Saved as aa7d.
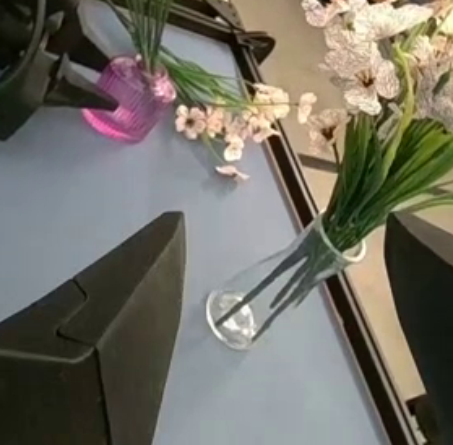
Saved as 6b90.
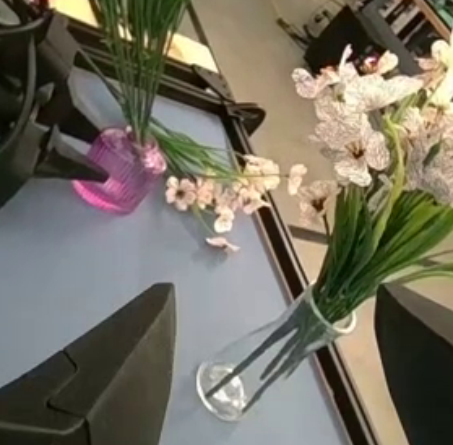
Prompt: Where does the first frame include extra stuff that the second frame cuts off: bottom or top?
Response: Bottom

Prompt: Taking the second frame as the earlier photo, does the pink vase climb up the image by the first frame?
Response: Yes

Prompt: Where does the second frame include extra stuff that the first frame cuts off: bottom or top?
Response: Top

